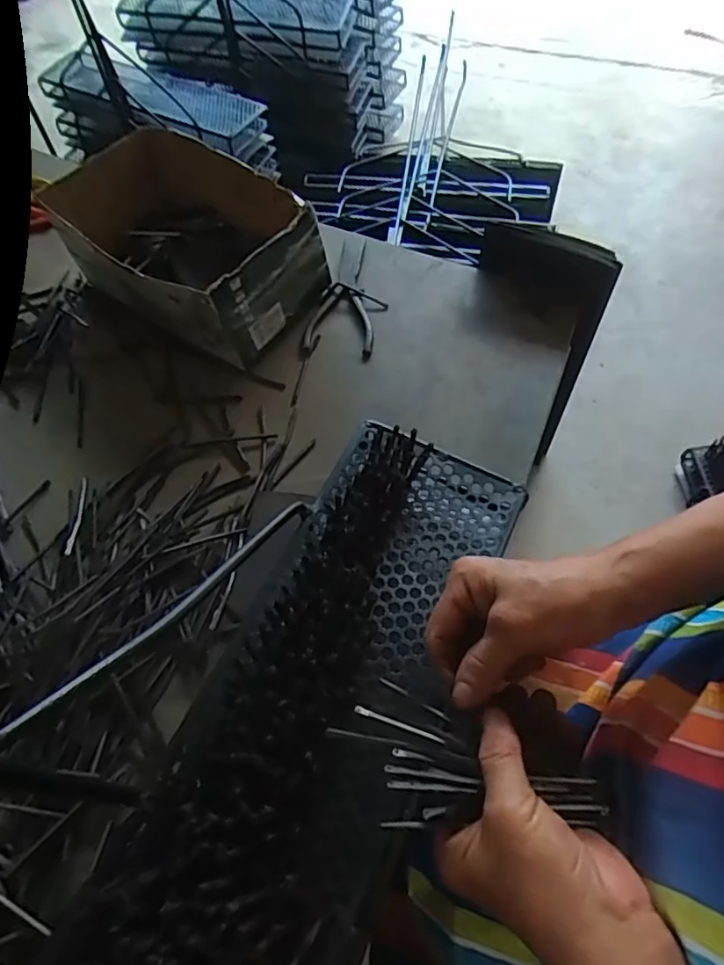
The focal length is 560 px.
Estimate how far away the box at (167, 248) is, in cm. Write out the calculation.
Edges: (66, 173), (299, 315)
Actual size ≈ 31.3 cm
Size in the image = √((299 - 66)² + (315 - 173)²) = 273 px
Distance = focal length · actual size / size in the image = 560 · 31.3 / 273 = 64.2 cm
